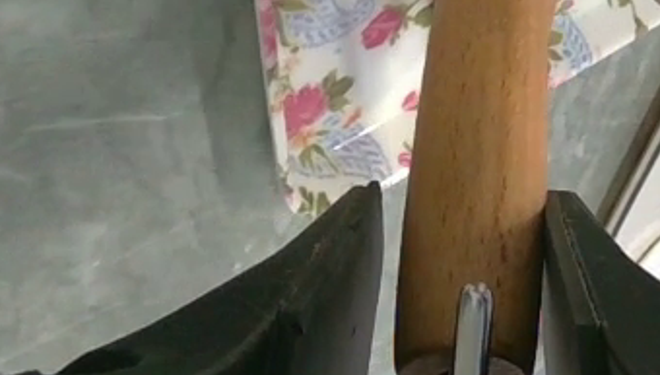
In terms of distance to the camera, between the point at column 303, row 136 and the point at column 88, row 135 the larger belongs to the point at column 303, row 136.
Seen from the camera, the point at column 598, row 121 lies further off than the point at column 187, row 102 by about 0.163 m.
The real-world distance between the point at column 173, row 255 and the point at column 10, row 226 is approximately 0.053 m.
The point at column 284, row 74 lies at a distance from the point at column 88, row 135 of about 0.046 m.
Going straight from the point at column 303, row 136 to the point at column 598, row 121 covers 0.189 m.
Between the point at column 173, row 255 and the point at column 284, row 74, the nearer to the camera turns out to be the point at column 284, row 74.
